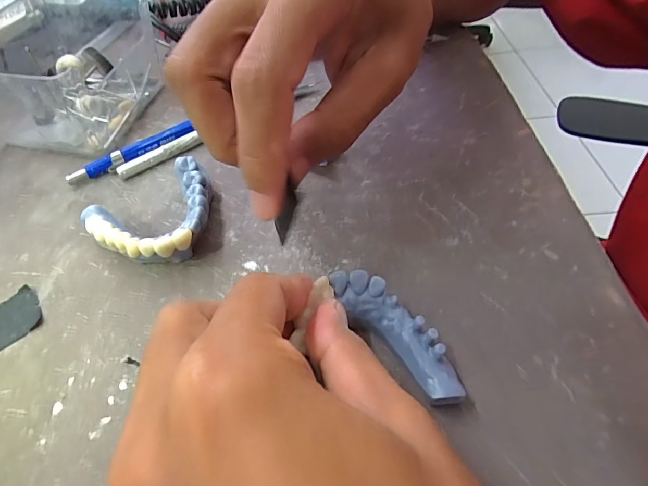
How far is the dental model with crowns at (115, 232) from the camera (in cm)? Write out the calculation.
Endpoints: (97, 243), (209, 181)
Physical size ≈ 6.3 cm
Size in the image = √((209 - 97)² + (243 - 181)²) = 128 px
Focal length ≈ 420 px
Distance from the camera = focal length × physical size / size in the image = 420 × 6.3 / 128 = 20.7 cm
